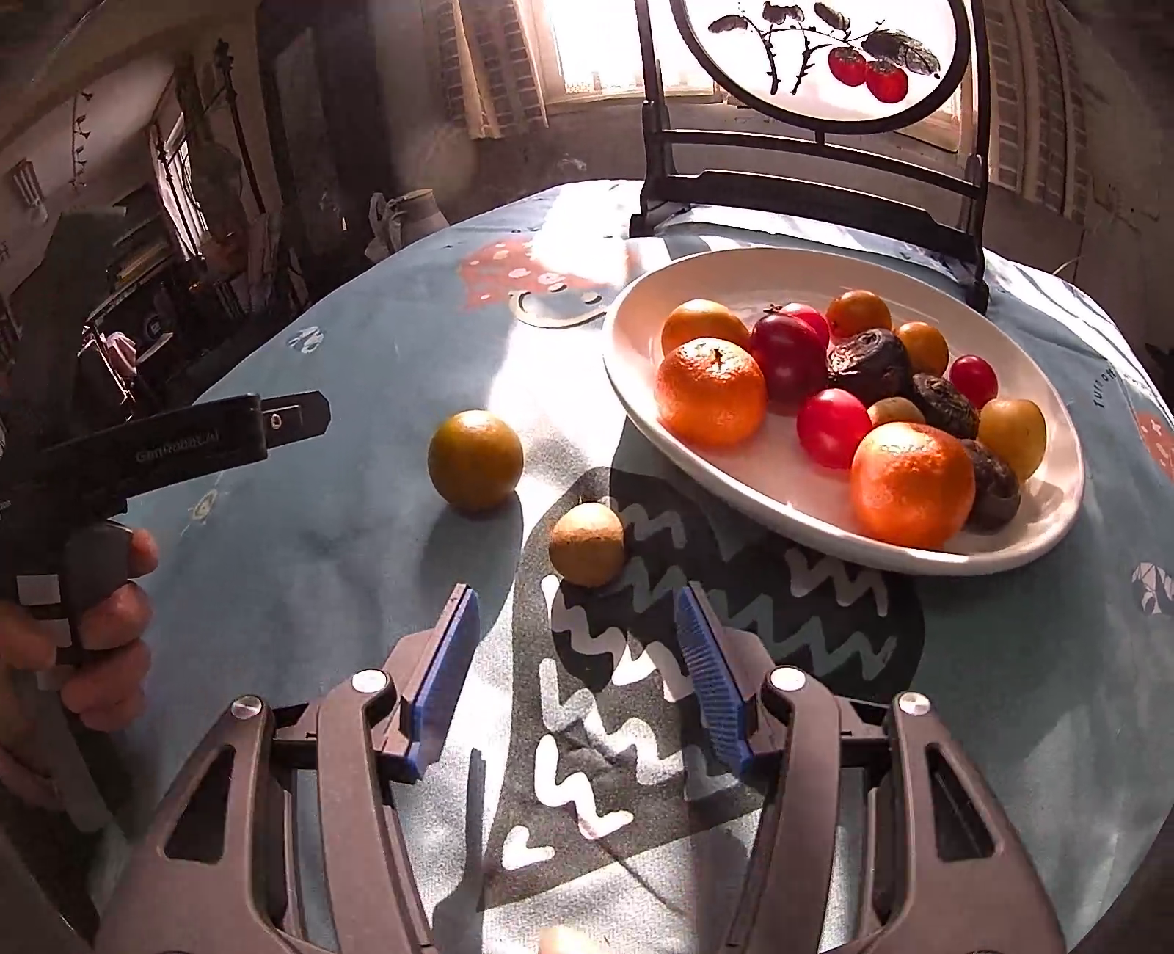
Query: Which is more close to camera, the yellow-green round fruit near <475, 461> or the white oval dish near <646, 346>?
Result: The yellow-green round fruit.
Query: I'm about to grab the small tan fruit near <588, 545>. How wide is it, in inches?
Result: About 1.0 inches.
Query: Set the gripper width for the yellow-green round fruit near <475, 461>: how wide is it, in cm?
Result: About 3.8 centimetres.
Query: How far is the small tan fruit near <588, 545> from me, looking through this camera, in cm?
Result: About 14.0 centimetres.
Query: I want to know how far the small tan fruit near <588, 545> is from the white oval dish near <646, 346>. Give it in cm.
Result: About 11.8 centimetres.
